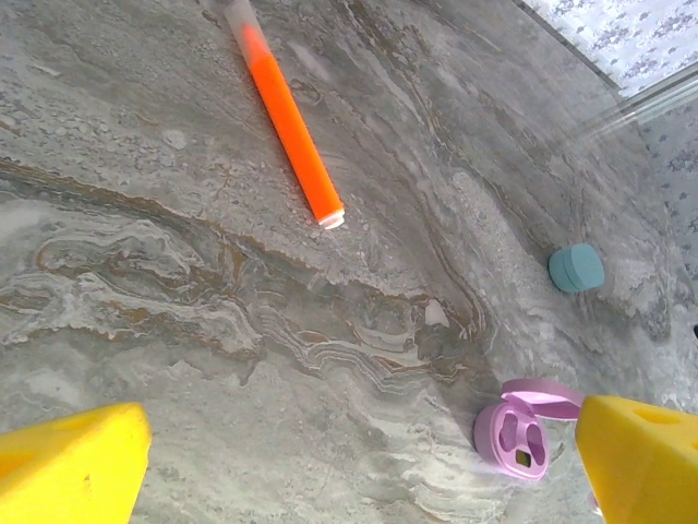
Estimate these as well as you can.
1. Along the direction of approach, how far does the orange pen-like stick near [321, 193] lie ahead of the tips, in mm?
Approximately 154 millimeters.
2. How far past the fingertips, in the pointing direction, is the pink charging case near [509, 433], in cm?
Close to 12.4 centimeters.
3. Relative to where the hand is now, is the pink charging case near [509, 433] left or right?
right
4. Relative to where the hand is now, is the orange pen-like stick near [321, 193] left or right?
From what I can see, left.
